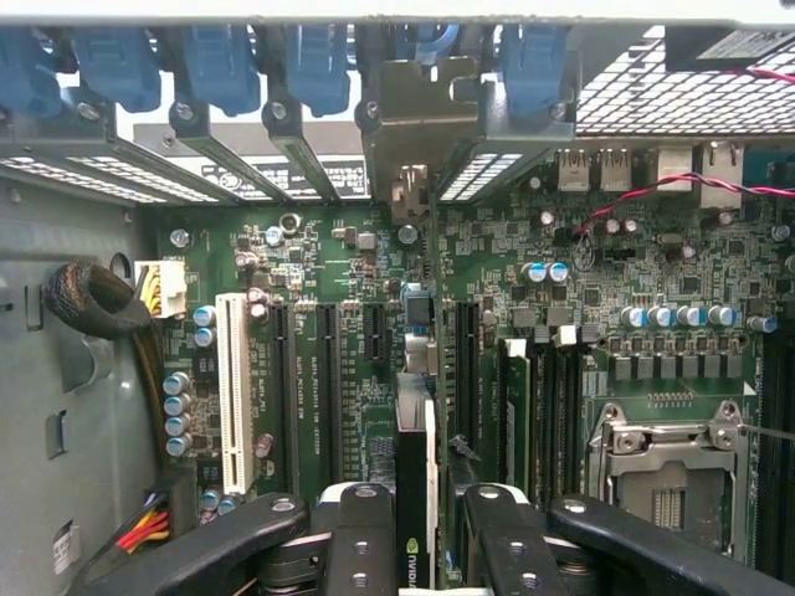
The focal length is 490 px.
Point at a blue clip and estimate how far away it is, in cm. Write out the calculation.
Pixel: (318, 61)
Edges: (286, 70), (347, 70)
Size in pixels = 347 - 286 = 61 px
True size ~ 1.2 cm
Depth = focal length * true size / size in pixels = 490 * 1.2 / 61 = 9.6 cm
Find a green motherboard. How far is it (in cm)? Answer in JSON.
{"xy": [360, 267], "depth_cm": 21.8}
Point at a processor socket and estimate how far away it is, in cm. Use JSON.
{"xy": [672, 478], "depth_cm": 22.5}
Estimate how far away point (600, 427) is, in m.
0.224
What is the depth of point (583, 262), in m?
0.219
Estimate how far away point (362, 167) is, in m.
0.216
